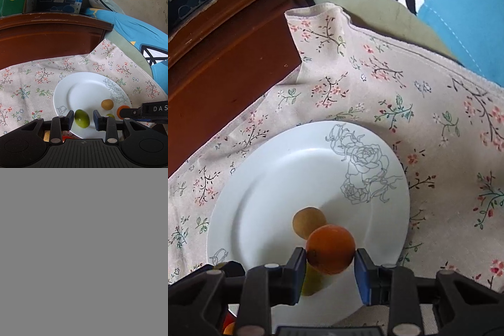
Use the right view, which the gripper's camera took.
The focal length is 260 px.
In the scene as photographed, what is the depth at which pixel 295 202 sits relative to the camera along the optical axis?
0.245 m

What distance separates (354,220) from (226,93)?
0.250 metres

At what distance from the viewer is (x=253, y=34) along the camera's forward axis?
0.294 metres

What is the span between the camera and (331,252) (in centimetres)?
13.4

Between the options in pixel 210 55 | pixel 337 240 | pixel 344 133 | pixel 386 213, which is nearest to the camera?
pixel 337 240

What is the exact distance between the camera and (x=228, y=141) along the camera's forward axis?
35.6cm

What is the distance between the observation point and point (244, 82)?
332 millimetres

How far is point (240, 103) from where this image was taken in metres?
0.350

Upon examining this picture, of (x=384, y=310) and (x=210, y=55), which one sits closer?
(x=384, y=310)

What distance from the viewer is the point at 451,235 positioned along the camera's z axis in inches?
6.80

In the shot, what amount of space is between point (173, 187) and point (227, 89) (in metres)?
0.169

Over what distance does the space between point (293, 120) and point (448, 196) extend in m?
0.203

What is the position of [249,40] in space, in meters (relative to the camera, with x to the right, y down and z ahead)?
(-0.108, -0.164, 0.297)

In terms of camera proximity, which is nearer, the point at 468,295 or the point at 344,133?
the point at 468,295

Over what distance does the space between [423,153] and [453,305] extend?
6.86 inches

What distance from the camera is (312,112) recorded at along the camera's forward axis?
31.4 centimetres

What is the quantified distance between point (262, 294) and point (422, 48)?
16.6 cm

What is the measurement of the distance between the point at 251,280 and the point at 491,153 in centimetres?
15.8

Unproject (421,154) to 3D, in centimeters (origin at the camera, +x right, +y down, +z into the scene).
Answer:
(7.5, -1.3, 22.4)

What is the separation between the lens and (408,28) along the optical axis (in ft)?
0.536

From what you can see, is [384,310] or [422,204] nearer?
[384,310]

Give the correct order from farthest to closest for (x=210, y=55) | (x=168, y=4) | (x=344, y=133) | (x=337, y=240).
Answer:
(x=168, y=4)
(x=210, y=55)
(x=344, y=133)
(x=337, y=240)

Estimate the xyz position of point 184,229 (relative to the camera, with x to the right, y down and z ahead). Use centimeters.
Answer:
(-19.7, 7.7, 29.9)
